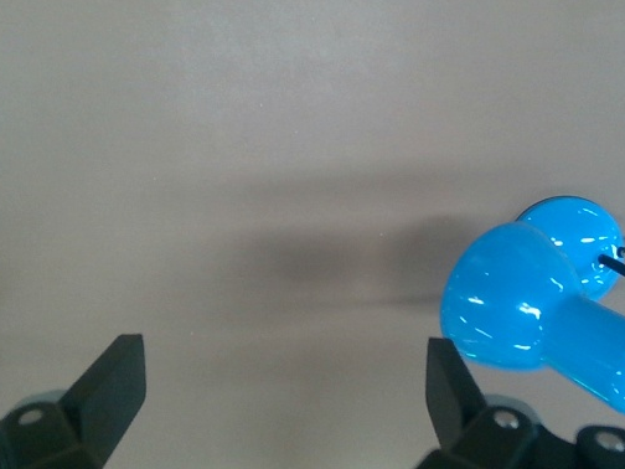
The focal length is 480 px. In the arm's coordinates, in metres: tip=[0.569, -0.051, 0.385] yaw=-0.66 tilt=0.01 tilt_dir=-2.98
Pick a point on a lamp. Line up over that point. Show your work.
Lamp: pixel (520, 307)
Where the gripper would land: (312, 183)
Offset right in the image ≈ 0.144 m
Offset up in the image ≈ -0.052 m
Image right, in the arm's axes = (cos(yaw), sin(yaw)) = (cos(-0.66), sin(-0.66)) = (0.790, -0.613)
Image up, in the arm's axes = (-sin(yaw), cos(yaw)) = (0.613, 0.790)
Move = offset right * image right + offset up * image up = 0.144 * (0.790, -0.613) + (-0.052) * (0.613, 0.790) = (0.082, -0.129) m
Target = tip + move = (0.569, -0.051) + (0.082, -0.129) = (0.651, -0.180) m
Length of the move = sqrt(0.082^2 + (-0.129)^2) = 0.153 m
Lined up already (within 0.02 m)? 0.153 >= 0.02, so no
